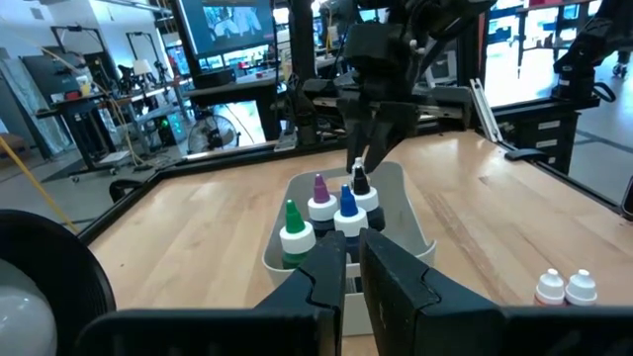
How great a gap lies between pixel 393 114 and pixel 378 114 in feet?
0.049

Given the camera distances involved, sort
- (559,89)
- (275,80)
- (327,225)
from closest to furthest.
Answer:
(327,225) → (559,89) → (275,80)

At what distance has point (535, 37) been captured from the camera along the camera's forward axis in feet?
11.921

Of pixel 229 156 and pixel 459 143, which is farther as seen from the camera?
pixel 229 156

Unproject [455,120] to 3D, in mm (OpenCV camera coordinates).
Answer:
(135, -61, 315)

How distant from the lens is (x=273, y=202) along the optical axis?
21.29 inches

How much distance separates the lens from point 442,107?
0.306 m

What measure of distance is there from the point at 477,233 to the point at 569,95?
1.819 feet

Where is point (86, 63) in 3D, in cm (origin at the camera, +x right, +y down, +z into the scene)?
(-273.0, -138.2, 372.0)

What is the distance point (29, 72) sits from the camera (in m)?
3.645

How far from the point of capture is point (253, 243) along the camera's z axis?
1.424 ft

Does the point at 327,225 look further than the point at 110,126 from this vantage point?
No

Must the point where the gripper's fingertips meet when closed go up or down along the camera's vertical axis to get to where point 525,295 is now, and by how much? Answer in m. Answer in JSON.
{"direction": "down", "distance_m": 0.081}

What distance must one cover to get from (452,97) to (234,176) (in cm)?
50.9

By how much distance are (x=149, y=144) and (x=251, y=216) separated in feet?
12.885

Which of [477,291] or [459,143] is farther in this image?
[459,143]

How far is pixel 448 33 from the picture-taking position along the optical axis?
324 mm

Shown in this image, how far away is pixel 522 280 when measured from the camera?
0.295 metres

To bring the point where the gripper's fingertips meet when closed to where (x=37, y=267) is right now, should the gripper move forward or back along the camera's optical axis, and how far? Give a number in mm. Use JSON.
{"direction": "forward", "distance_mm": 100}

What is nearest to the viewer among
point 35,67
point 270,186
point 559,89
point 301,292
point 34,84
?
point 301,292

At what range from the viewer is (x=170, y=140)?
13.600 ft

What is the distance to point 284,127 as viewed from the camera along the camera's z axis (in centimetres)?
109.8

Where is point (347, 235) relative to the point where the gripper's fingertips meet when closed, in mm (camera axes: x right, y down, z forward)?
(13, 24, 147)

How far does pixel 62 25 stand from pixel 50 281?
17.687 ft

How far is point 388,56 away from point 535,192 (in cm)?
29.6

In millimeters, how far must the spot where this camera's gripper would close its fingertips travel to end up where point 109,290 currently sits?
200

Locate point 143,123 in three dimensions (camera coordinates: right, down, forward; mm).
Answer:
(-2104, -701, 3825)
